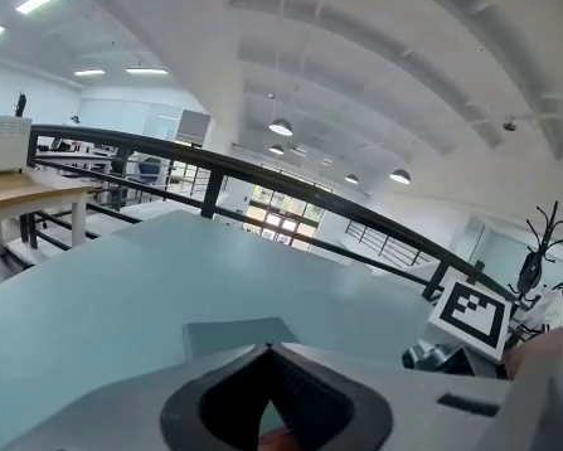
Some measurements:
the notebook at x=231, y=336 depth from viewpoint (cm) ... 21.3
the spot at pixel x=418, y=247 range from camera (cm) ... 95.6
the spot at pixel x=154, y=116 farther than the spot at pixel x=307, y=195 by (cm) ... 341.6
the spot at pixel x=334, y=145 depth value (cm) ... 608.7
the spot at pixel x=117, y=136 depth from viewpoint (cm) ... 71.0
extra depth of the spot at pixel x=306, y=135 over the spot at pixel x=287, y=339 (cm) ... 587.2
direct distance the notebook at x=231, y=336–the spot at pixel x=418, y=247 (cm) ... 112.0
